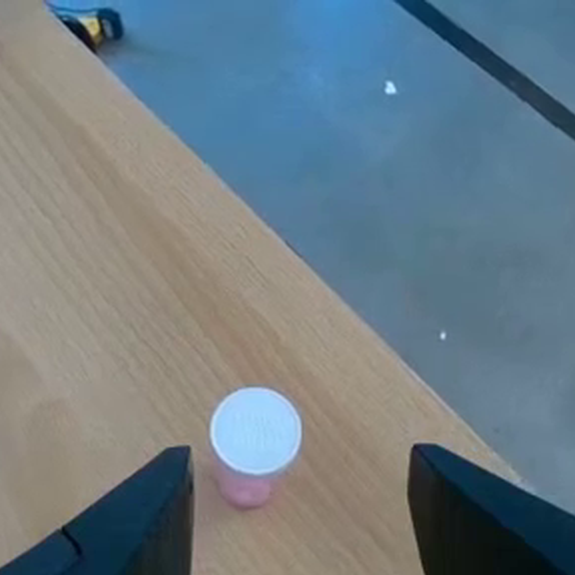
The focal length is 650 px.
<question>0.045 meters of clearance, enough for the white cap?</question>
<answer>yes</answer>
